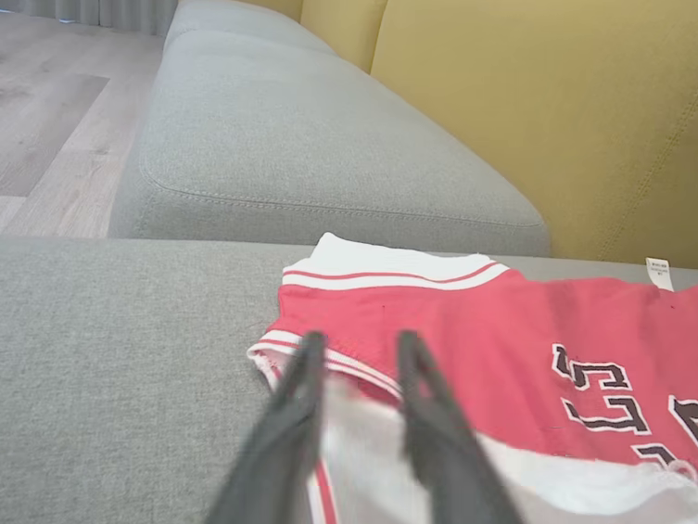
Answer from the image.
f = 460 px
Roughly how far is pixel column 188, row 296 from pixel column 221, row 222 in the actual scene (meters)? Round it. Reply in plain English. Answer: The 3D distance between pixel column 188, row 296 and pixel column 221, row 222 comes to 0.24 meters.
Looking at this photo, would you say pixel column 602, row 373 is nearer to the camera than pixel column 606, row 19? True or false? Answer: true
I'd like the distance from the camera to pixel column 576, row 185. Report lengths in meters. Round it. Reply in plain English. Answer: From the lens, pixel column 576, row 185 is about 0.64 meters away.
Which object has the greater depth, pixel column 98, row 422 or pixel column 647, row 150? Reply in plain English. Answer: When pixel column 98, row 422 and pixel column 647, row 150 are compared by camera distance, the farther is pixel column 647, row 150.
Please compute the straight-line distance between pixel column 647, row 150 and pixel column 98, row 422. Report lengths in meters. Round it. Reply in plain English. Answer: The distance of pixel column 647, row 150 from pixel column 98, row 422 is about 0.63 meters.
What is the true 3D distance from pixel column 606, row 19 to pixel column 602, row 373 (meters)? Round it. Reply in plain English. Answer: In the real scene, pixel column 606, row 19 and pixel column 602, row 373 are separated by 0.58 meters, point to point.
Depth to pixel column 221, row 222, please. Report lengths in meters. Round it. Reply in plain English. Answer: The camera depth at pixel column 221, row 222 is 0.49 meters.
